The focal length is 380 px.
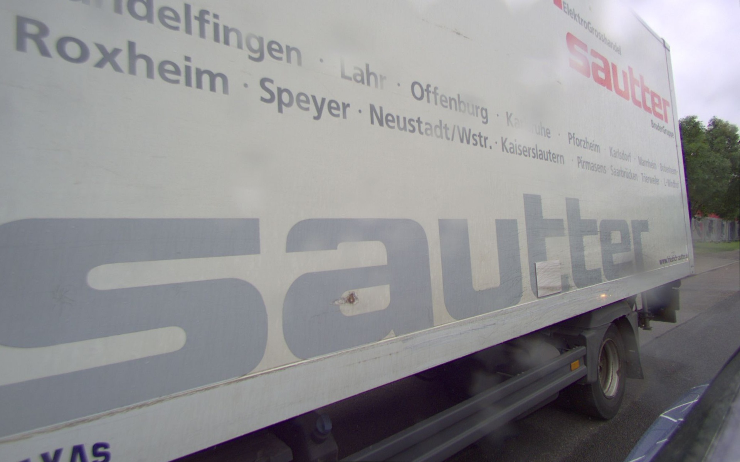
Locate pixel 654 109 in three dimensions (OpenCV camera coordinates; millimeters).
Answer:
(3005, -1170, 3977)

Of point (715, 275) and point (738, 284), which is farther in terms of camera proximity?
point (715, 275)

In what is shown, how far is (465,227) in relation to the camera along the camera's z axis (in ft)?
5.93

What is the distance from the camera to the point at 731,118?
30.9 m

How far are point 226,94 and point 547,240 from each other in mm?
1972

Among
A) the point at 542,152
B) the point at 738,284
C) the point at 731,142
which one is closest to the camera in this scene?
the point at 542,152

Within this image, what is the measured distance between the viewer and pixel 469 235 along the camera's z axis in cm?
212

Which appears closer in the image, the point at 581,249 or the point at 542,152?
the point at 542,152

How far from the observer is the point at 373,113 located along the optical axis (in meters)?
1.58

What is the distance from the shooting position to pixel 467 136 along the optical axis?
1.77 metres

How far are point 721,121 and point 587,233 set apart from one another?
4111 cm

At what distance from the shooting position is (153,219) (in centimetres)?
123

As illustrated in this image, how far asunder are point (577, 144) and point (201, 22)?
2574 mm

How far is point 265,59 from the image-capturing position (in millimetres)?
1274

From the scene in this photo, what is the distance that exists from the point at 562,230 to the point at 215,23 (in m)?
2.29

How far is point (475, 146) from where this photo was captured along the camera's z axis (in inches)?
71.4

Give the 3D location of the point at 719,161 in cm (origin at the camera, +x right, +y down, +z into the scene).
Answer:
(2209, -391, 2383)

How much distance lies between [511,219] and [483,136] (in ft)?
1.32

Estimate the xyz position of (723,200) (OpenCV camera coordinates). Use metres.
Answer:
(28.62, -1.98, 30.58)

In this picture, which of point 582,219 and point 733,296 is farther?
point 733,296

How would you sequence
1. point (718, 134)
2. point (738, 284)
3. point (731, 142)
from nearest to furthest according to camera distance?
point (738, 284), point (718, 134), point (731, 142)

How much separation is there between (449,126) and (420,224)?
534mm

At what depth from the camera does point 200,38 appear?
3.58ft
